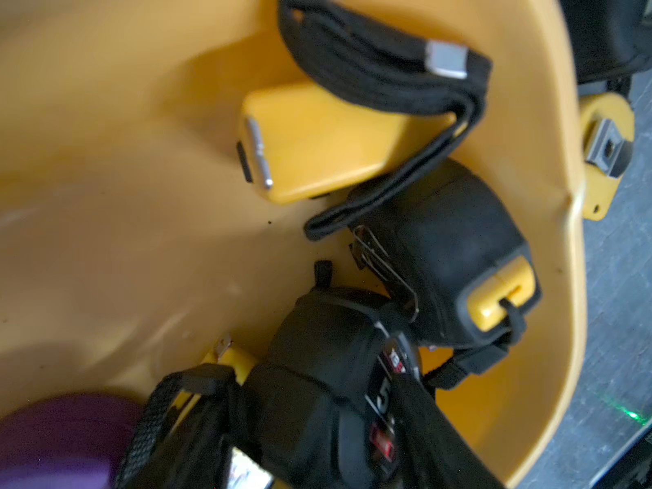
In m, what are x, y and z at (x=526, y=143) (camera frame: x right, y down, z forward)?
(0.054, -0.026, 0.077)

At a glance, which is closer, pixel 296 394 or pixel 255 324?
pixel 296 394

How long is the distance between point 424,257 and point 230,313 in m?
0.082

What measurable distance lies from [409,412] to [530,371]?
0.261ft

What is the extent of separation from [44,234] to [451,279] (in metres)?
0.132

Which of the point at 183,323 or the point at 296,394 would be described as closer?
the point at 296,394

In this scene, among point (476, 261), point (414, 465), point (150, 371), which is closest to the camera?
point (414, 465)

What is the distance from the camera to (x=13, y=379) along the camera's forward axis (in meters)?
0.094

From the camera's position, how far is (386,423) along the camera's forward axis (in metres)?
0.070

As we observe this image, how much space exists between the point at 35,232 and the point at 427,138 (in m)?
0.125

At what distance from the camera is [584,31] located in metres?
0.132

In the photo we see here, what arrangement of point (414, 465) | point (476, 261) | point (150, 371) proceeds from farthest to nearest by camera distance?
point (150, 371)
point (476, 261)
point (414, 465)

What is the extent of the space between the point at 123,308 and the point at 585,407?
362mm

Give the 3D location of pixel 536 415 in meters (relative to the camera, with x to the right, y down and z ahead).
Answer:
(0.083, 0.063, 0.115)

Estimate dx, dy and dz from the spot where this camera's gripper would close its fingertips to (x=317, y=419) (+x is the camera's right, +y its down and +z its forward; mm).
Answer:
(4, -4, -21)

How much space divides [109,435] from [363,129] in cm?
12.3

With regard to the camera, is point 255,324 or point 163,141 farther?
point 255,324

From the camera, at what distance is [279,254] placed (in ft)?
0.391

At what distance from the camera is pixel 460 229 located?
0.085 meters

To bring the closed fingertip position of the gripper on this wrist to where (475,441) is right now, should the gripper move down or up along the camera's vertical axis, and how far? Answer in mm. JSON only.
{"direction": "down", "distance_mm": 32}

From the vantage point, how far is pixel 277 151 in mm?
62

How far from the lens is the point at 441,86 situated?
0.062m

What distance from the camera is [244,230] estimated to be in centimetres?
11.1

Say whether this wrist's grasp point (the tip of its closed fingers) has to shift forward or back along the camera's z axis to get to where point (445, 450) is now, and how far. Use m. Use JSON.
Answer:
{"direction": "back", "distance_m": 0.039}

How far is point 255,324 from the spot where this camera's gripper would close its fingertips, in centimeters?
4.0

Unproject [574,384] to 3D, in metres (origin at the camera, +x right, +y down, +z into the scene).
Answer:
(0.093, 0.049, 0.110)

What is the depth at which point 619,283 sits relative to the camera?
0.230m
